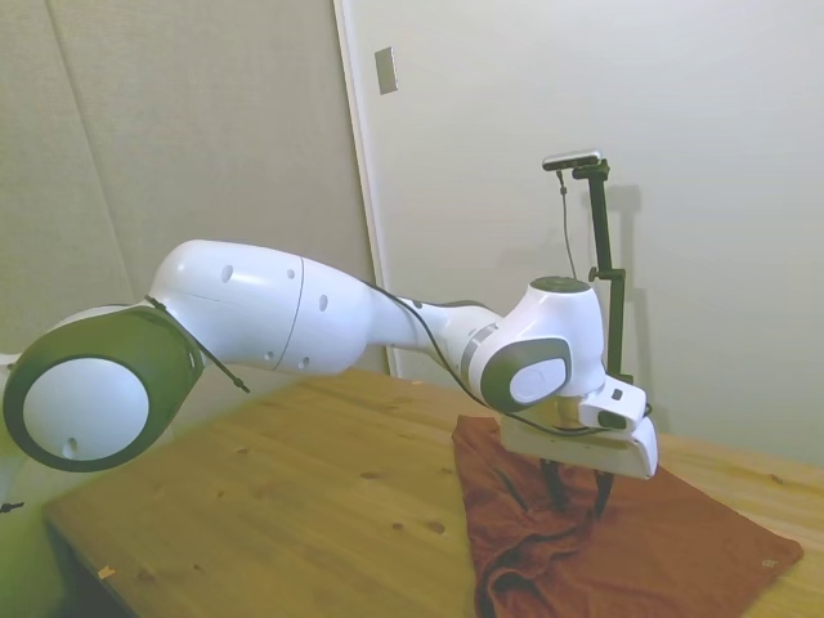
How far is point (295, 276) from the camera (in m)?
0.444
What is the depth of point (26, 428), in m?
0.328
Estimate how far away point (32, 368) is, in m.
0.328
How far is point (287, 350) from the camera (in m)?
0.446
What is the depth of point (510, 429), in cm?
70.2
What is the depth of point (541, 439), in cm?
68.1
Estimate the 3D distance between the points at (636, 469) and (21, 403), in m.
0.611
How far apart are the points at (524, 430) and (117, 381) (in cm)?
50.7
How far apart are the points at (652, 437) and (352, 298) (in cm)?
39.8
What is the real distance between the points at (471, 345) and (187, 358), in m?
0.305
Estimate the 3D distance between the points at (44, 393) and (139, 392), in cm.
5.3
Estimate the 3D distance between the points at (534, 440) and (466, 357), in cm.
19.2
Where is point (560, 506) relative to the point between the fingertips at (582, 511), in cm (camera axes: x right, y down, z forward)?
-3.0, -0.6, 0.3
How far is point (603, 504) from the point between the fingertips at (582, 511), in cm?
4.8
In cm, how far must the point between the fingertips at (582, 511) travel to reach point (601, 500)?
5.2
